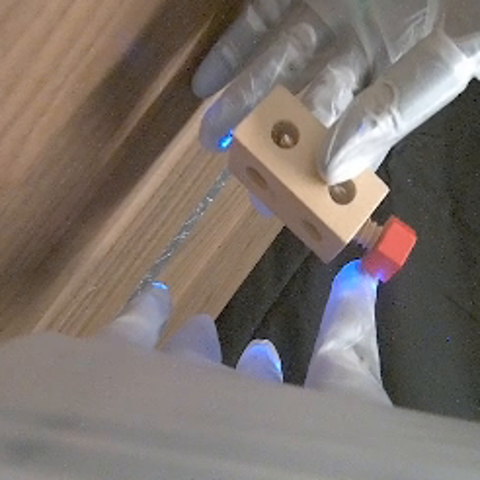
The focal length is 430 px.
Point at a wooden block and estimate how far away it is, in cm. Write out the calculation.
Position in the image: (324, 211)
Endpoints: (246, 118), (358, 226)
Span in the image = sqrt((358 - 246)^2 + (226 - 118)^2) = 156 px
Real span: about 6.0 cm
Distance from the camera = focal length * real span / span in the image = 430 * 6.0 / 156 = 16.5 cm
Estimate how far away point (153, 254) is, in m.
0.34
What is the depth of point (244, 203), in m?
0.44
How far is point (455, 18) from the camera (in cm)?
16.0
